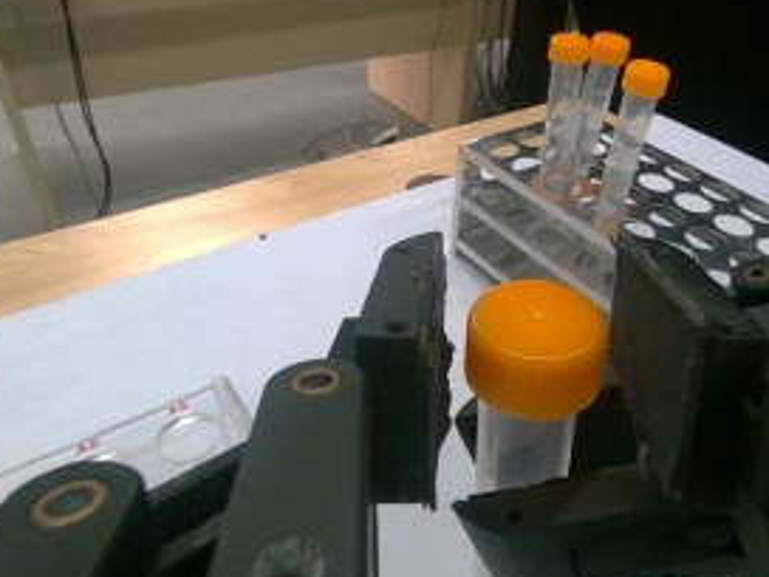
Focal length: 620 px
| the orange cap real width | 21 mm |
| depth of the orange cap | 89 mm |
